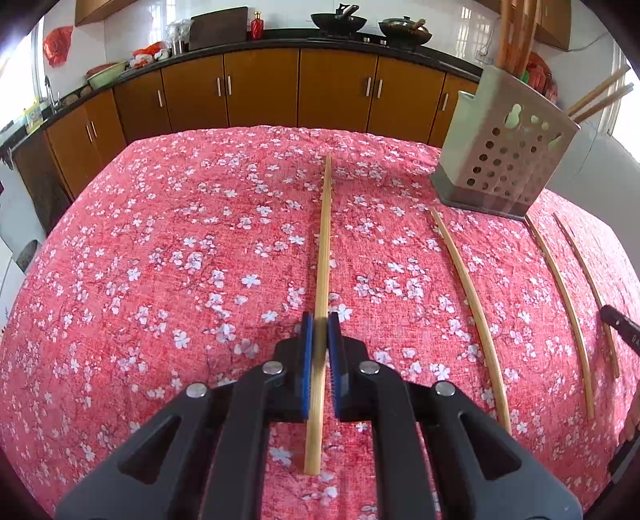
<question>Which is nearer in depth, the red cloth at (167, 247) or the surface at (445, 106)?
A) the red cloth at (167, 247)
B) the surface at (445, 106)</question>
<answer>A</answer>
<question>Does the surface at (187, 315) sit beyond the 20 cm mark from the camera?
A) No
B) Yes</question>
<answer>A</answer>
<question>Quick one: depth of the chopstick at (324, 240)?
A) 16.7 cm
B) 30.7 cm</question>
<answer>A</answer>
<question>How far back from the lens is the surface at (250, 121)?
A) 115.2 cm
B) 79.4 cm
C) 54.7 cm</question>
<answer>A</answer>
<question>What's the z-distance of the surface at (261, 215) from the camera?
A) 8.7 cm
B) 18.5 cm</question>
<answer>B</answer>
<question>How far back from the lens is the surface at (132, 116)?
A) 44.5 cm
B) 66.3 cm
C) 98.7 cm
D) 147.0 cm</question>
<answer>C</answer>
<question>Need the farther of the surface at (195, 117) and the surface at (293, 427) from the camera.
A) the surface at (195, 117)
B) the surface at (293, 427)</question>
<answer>A</answer>
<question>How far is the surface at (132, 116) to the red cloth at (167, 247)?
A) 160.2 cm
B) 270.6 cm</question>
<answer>A</answer>
